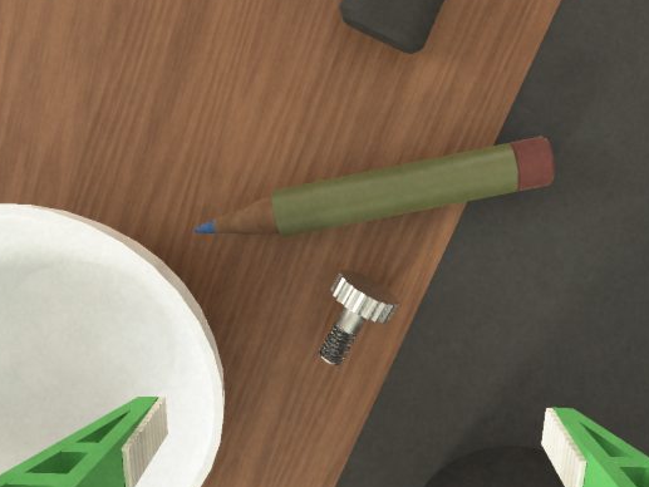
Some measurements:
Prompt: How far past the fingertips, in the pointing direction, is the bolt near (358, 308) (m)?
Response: 0.058 m

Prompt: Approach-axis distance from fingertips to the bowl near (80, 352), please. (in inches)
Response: 3.0 in

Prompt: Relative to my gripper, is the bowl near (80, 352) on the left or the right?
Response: left

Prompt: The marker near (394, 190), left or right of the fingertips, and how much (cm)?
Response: 1.2 cm to the right

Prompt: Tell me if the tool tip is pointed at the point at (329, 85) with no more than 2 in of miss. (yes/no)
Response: no

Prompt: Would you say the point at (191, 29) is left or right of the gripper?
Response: left

